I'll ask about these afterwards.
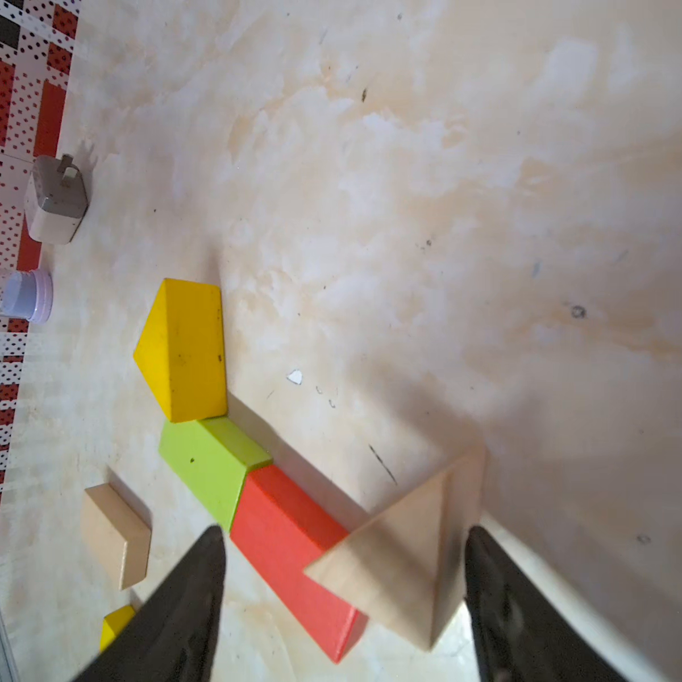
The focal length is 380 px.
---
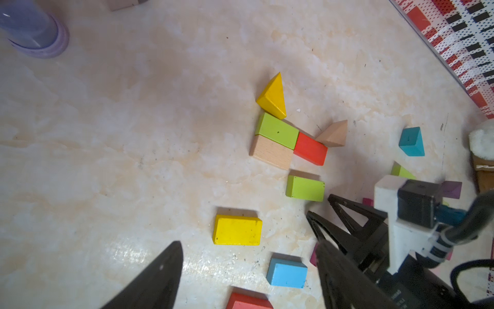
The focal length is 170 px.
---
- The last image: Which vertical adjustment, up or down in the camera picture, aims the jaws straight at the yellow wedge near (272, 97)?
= up
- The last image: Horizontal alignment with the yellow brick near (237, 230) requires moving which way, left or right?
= left
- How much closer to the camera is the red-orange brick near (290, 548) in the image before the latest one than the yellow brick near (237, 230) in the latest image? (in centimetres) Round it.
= 8
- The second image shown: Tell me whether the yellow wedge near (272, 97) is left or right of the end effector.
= right
